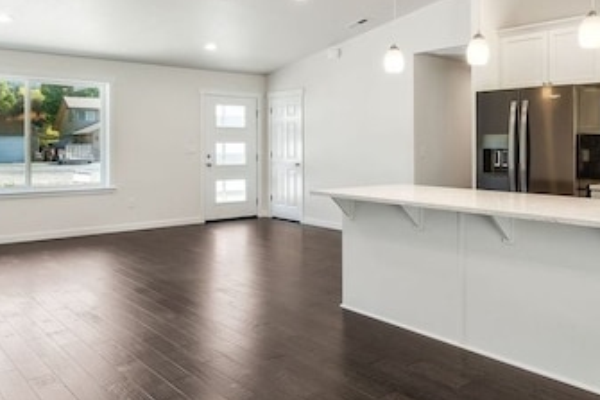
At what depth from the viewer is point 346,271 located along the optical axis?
13.9ft

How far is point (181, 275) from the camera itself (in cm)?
547

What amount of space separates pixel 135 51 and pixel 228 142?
219 centimetres

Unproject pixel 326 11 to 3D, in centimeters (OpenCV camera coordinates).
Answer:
(32, -219, 620)

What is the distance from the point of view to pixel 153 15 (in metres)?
6.01

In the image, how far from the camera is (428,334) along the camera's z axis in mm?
3613

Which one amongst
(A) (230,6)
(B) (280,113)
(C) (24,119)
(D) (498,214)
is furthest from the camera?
(B) (280,113)

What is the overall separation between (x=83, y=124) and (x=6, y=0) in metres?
2.56

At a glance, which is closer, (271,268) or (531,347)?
(531,347)

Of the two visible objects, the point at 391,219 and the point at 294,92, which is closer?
the point at 391,219

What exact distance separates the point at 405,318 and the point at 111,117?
564 centimetres

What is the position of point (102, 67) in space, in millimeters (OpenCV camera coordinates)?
(-2683, -1856, 7781)

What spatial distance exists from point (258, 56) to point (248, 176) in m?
2.14

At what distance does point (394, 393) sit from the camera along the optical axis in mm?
2856

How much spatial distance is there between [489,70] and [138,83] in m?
5.19

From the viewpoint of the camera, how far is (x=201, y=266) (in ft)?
19.1

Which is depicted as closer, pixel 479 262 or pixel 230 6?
pixel 479 262

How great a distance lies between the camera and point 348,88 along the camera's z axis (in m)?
7.50

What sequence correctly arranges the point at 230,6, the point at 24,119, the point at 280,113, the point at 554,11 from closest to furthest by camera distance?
the point at 554,11 < the point at 230,6 < the point at 24,119 < the point at 280,113

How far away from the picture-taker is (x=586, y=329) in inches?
110

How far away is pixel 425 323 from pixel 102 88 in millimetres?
6041

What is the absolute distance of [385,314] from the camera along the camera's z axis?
3938mm

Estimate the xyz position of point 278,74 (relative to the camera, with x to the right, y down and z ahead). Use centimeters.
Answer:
(-33, -207, 895)
